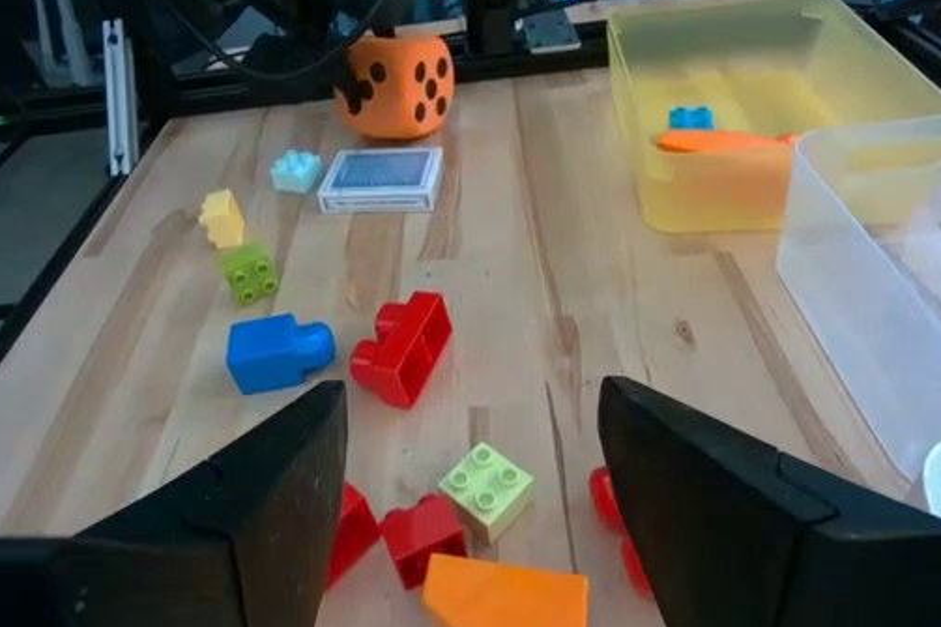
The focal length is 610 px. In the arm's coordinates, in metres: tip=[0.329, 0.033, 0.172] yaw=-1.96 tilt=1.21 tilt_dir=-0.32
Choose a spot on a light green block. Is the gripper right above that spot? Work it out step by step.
Light green block: pixel (485, 481)
Where the gripper would land: below the picture
Offset right in the picture ≈ -0.013 m
Offset up in the picture ≈ 0.088 m
Picture right, in the arm's axes = (cos(yaw), sin(yaw)) = (cos(-1.96), sin(-1.96)) = (-0.379, -0.925)
Picture up, in the arm's axes = (-sin(yaw), cos(yaw)) = (0.925, -0.379)
Move = offset right * picture right + offset up * picture up = -0.013 * (-0.379, -0.925) + 0.088 * (0.925, -0.379) = (0.086, -0.021) m
Target = tip + move = (0.329, 0.033) + (0.086, -0.021) = (0.415, 0.012) m
Distance to move = sqrt(0.086^2 + (-0.021)^2) = 0.089 m
Lined up (within 0.02 m)? 0.089 >= 0.02, so no
